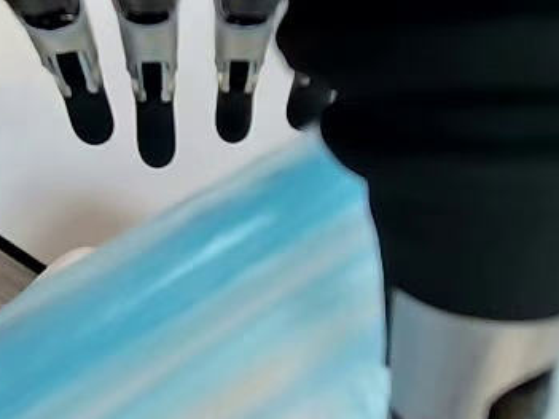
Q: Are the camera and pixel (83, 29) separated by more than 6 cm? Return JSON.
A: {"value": true}
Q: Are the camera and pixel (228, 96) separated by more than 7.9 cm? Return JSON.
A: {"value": true}
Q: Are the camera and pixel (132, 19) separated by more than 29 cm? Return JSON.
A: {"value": false}
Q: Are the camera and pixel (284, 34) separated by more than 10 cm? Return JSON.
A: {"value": false}
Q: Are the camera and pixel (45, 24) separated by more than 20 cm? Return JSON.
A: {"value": false}
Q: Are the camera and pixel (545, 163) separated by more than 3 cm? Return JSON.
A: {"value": true}
